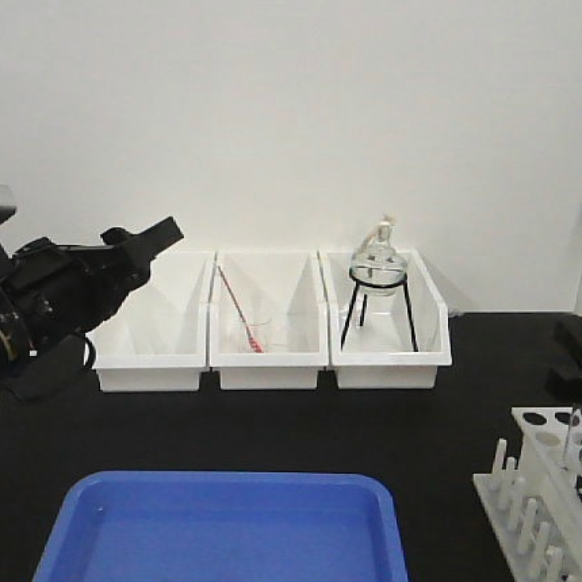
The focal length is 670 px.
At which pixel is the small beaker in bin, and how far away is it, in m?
(261, 326), 1.020 m
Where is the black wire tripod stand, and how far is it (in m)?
(402, 284), 0.997 m
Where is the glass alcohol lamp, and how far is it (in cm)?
(379, 270), 93.6 cm
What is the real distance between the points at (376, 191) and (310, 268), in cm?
15.4
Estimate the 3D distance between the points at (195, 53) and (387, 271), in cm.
40.3
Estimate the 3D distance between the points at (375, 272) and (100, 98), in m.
0.460
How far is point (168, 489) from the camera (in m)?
0.704
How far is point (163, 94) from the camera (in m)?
0.940
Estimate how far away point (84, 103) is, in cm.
94.3
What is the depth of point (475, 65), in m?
0.934
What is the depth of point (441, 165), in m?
0.982
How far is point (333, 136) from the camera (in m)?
0.965
